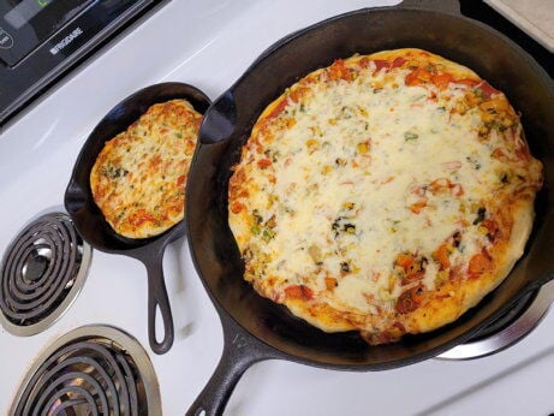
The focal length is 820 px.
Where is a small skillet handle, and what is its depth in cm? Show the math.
Position in the image: (158, 303)
Edges: (153, 250), (162, 352)
Size in the image = √((162 − 153)² + (352 − 250)²) = 102 px
Real size ≈ 9.7 cm
Depth = focal length × real size ÷ size in the image = 820 × 9.7 ÷ 102 = 78.0 cm
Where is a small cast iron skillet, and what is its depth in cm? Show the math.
Position in the image: (96, 220)
Edges: (125, 100), (156, 352)
Size in the image = √((156 − 125)² + (352 − 100)²) = 254 px
Real size ≈ 27.1 cm
Depth = focal length × real size ÷ size in the image = 820 × 27.1 ÷ 254 = 87.5 cm
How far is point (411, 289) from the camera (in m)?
0.71
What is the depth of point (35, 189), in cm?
96.5
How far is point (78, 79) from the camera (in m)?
0.88
